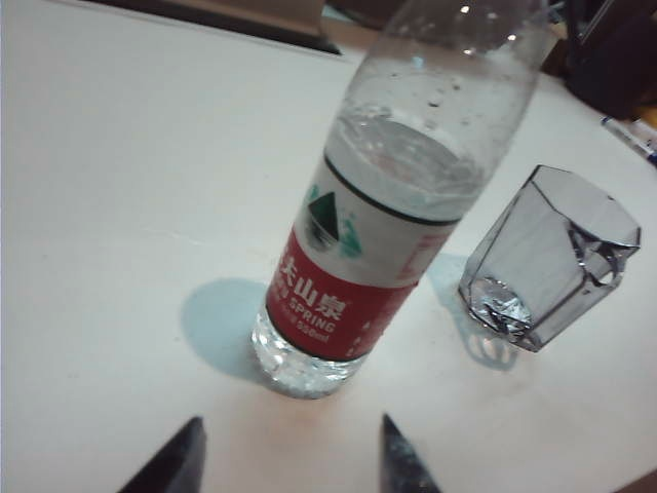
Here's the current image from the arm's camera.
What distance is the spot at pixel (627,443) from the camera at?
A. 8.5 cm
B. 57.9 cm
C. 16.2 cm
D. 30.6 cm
D.
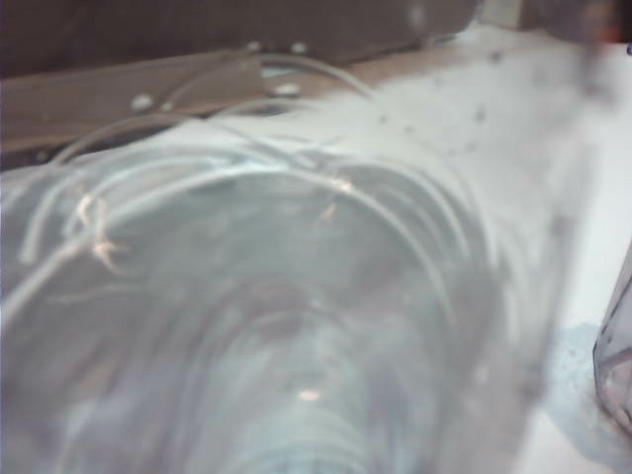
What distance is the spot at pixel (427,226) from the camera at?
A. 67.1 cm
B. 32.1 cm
B.
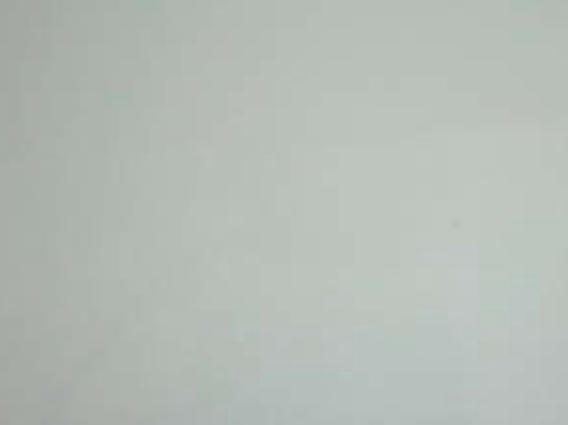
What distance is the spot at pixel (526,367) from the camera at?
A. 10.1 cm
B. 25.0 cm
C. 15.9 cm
B.
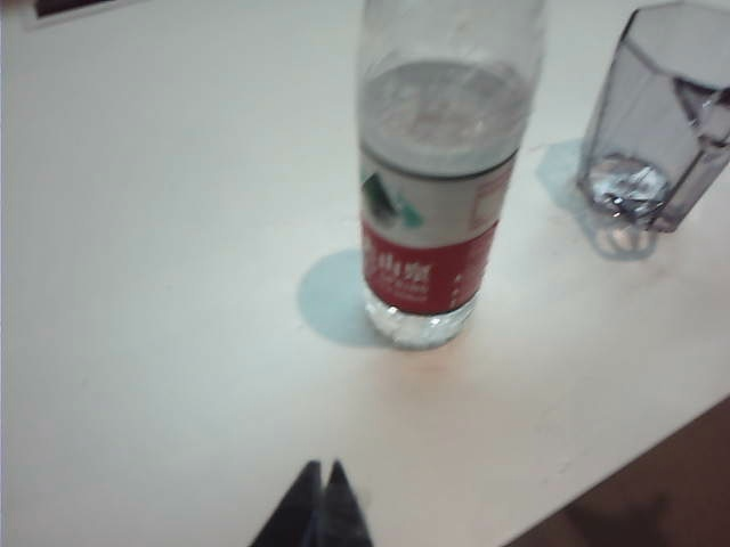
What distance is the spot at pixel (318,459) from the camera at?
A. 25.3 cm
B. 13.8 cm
A.
